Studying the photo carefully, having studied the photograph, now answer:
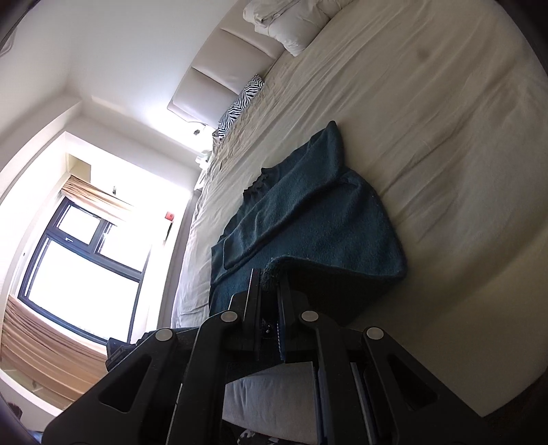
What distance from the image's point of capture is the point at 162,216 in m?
2.81

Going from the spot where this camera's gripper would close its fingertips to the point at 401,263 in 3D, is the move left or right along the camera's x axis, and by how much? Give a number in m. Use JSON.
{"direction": "right", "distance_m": 0.138}

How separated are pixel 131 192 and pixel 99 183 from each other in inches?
22.43

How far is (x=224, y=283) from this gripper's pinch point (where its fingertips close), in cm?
43.6

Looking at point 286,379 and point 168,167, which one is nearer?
point 286,379

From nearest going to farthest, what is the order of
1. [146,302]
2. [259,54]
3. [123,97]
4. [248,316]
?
[248,316], [259,54], [123,97], [146,302]

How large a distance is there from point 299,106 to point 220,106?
4.813ft

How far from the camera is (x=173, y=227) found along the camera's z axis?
240.7 centimetres

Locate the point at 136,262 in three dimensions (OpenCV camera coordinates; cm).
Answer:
(-187.6, 57.1, 256.5)

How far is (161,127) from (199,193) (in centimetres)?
94.9

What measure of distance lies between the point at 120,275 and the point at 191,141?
6.640ft

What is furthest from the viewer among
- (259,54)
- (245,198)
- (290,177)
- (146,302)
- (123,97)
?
(146,302)

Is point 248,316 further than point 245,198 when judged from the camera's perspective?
No

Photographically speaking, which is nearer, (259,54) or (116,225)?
(259,54)

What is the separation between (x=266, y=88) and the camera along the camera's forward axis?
1205 mm

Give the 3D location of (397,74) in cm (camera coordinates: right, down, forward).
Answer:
(24.4, -28.1, 27.7)

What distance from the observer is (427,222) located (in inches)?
7.27

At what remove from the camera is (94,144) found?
1.80 m

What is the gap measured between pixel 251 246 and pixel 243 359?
0.40 meters

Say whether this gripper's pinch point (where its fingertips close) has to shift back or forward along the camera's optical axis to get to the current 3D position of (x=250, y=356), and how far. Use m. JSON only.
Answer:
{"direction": "back", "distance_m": 0.065}

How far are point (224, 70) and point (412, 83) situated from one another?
177.8 centimetres

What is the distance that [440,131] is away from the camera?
19.0cm

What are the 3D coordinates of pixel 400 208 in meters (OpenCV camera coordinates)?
(0.156, -0.016, 0.221)

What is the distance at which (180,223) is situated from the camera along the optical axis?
2033 mm

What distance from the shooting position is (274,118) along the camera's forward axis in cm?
75.0

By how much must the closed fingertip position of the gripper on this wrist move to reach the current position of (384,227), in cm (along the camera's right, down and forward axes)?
(13.5, -3.0, 9.8)

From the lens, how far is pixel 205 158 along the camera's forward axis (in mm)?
2362
